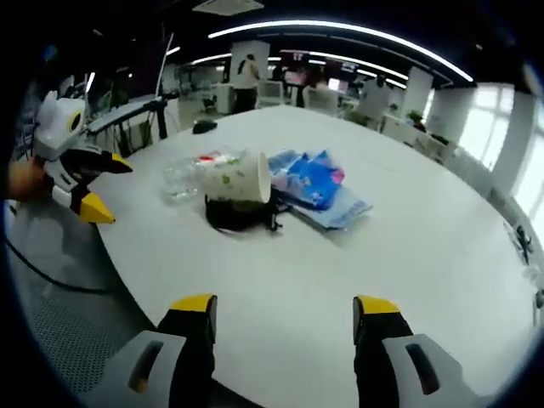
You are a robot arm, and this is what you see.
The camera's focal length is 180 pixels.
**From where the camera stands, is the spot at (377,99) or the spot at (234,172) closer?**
spot at (234,172)

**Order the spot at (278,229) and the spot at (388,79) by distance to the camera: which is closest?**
spot at (278,229)

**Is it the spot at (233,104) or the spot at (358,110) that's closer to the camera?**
spot at (358,110)

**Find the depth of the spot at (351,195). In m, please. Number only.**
0.31

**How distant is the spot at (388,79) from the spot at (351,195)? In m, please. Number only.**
6.08

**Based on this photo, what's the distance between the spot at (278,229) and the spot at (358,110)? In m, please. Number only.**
2.82

